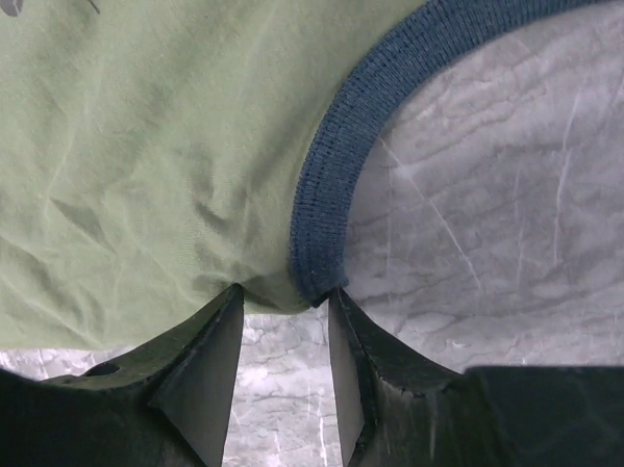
Input: Suppose the image were accidentally flipped left-to-right. On which side of centre would the navy-trimmed strap near (447, 29) then be, left or right?
Output: Left
Input: If the navy-trimmed strap near (447, 29) were moved to the opposite side of the gripper, would it then be to the right of the gripper from the camera's view?
Output: No
